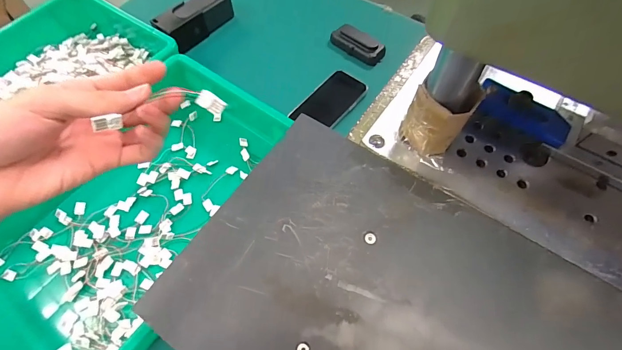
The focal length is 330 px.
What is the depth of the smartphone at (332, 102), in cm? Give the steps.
Edge pixels: (293, 120), (345, 72)
Real size parallel to the image plane ≈ 12.2 cm
Size in pixels = sqrt((345 - 293)^2 + (120 - 72)^2) = 71 px
Distance from the camera = focal length * real size / size in pixels = 330 * 12.2 / 71 = 56.7 cm
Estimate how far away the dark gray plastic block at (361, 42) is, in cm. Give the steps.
Edge pixels: (333, 31), (383, 58)
Real size parallel to the image plane ≈ 10.7 cm
Size in pixels = sqrt((383 - 333)^2 + (58 - 31)^2) = 57 px
Distance from the camera = focal length * real size / size in pixels = 330 * 10.7 / 57 = 61.9 cm
